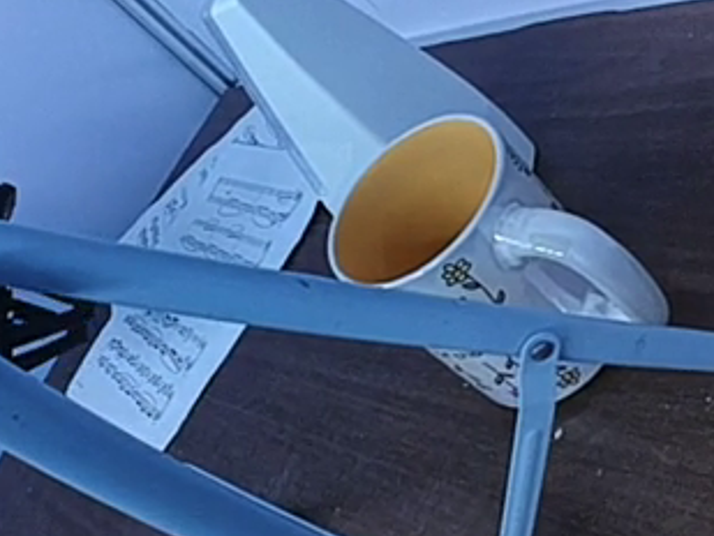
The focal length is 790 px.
### Give an estimate of the distance between the surface at (132, 453) and the surface at (326, 68).
Looks like 25.4 cm.

### Check: the surface at (65, 105) nearer than 50 cm to camera? Answer yes or no.
No

### Determine whether the surface at (151, 380) is located at a distance greater than 40 cm from the camera. Answer yes or no.
Yes

### Which is closer: the surface at (555, 88), the surface at (132, 453)?
That would be the surface at (132, 453).

